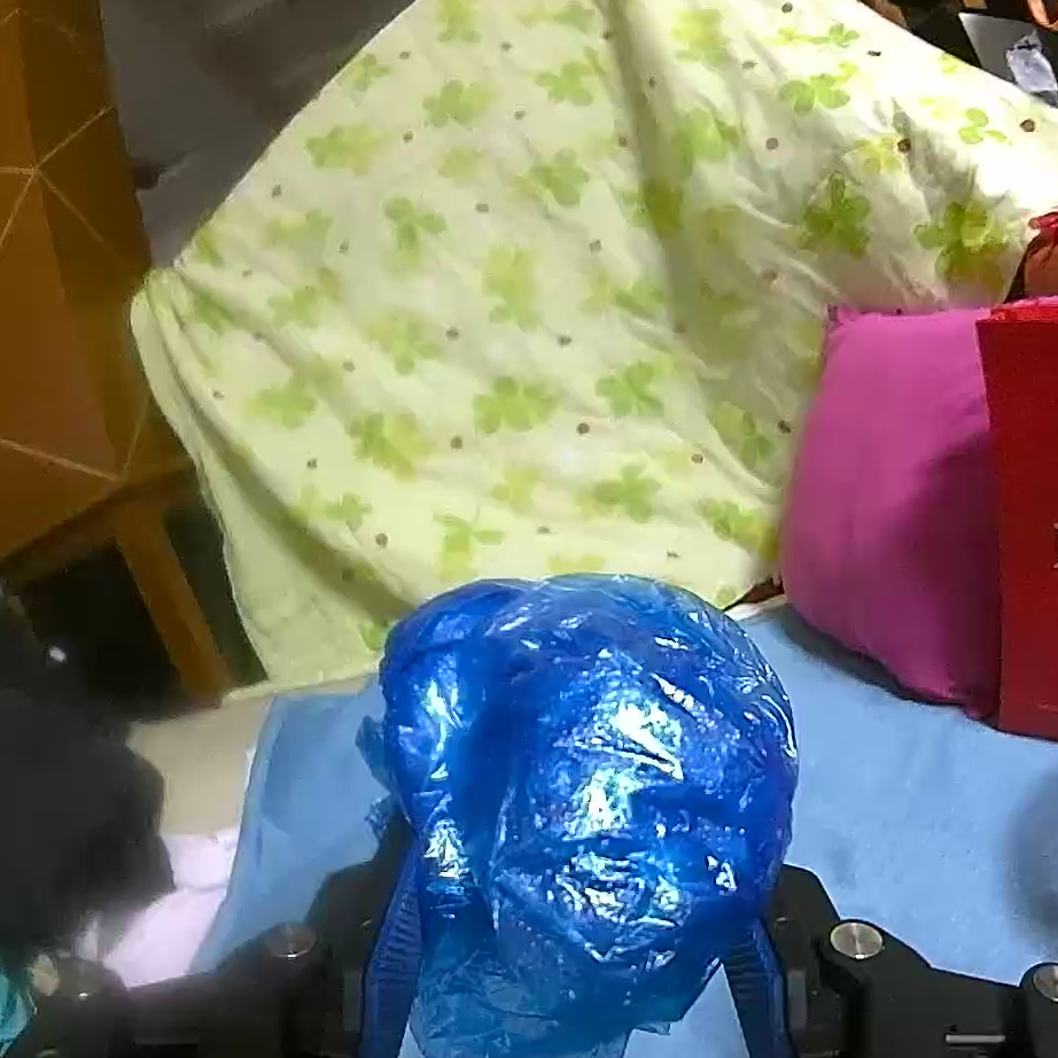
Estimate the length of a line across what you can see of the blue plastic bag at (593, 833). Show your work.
Real size ≈ 5.0 cm
Opposite edges: (419, 863), (792, 800)
Size in pixels = √((792 − 419)² + (863 − 800)²) = 378 px
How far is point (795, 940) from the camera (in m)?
0.080
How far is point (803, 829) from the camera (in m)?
0.487
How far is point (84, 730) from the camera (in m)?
0.771
